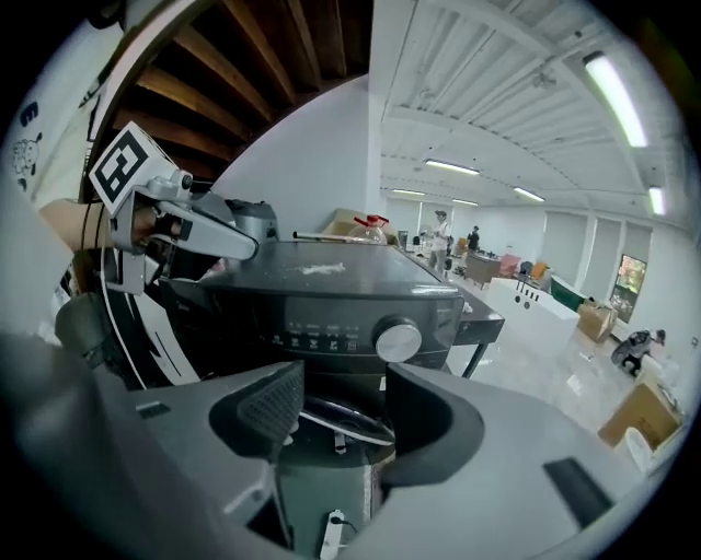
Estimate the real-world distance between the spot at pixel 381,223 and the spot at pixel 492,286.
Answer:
2.68 m
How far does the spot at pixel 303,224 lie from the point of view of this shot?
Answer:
1.54 m
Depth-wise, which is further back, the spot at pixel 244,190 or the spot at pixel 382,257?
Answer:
the spot at pixel 244,190
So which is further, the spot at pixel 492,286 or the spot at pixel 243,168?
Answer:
the spot at pixel 492,286
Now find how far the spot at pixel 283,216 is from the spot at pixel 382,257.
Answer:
1.44 m
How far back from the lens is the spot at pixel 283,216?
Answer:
1.51 m
